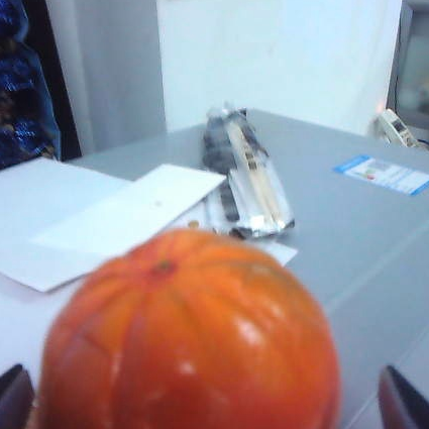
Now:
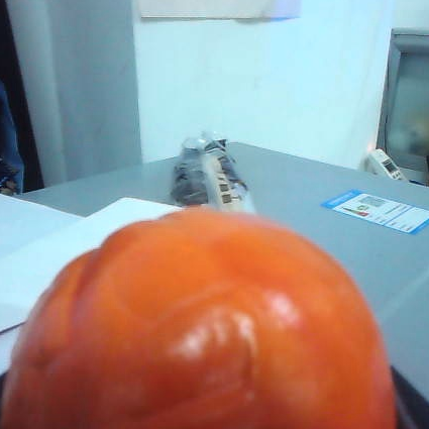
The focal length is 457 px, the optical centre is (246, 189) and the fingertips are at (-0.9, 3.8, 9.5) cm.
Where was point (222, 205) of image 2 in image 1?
[249, 172]
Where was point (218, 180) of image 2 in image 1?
[243, 148]
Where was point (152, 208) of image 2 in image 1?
[189, 174]
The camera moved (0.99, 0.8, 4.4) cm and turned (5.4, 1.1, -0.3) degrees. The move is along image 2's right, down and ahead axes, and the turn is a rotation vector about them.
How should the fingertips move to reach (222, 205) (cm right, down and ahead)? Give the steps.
In image 1: (249, 172)
Lens distortion: small
With the camera's turn undone = (249, 172) rotated by (-5.4, -1.1, 0.3) degrees = (240, 215)
Disparity in x = 240 − 222 = 18 px
Pixels from centre = 240 − 246 = -6 px
Depth = (focal length × move right − pixels from centre × move ahead) / disparity = (457 × 0.99 − (-6) × 4.4) / 18 = (452.43 − (-26.4)) / 18 = 478.83 / 18 = 26.6 cm
Right of the camera = (x − centre x) × depth / focal length = (222 − 246) × 26.6 / 457 = -1.4 cm
Down from the camera = (y − centre y) × depth / focal length = (205 − 189) × 26.6 / 457 = 0.9 cm
Offset = (right, down, depth) − fingertips = (-1.4, 0.9, 26.6) − (-0.9, 3.8, 9.5) = (-0.5, -2.9, 17.1) cm
Would closing now pinch that exact spot? no
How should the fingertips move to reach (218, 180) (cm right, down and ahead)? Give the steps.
In image 1: (243, 148)
Lens distortion: small
With the camera's turn undone = (243, 148) rotated by (-5.4, -1.1, 0.3) degrees = (234, 191)
Disparity in x = 234 − 218 = 16 px
Pixels from centre = 234 − 246 = -12 px
Depth = (focal length × move right − pixels from centre × move ahead) / disparity = (457 × 0.99 − (-12) × 4.4) / 16 = (452.43 − (-52.8)) / 16 = 505.23 / 16 = 31.6 cm
Right of the camera = (x − centre x) × depth / focal length = (218 − 246) × 31.6 / 457 = -1.9 cm
Down from the camera = (y − centre y) × depth / focal length = (180 − 189) × 31.6 / 457 = -0.6 cm
Offset = (right, down, depth) − fingertips = (-1.9, -0.6, 31.6) − (-0.9, 3.8, 9.5) = (-1.0, -4.4, 22.1) cm
Would closing now pinch that exact spot? no
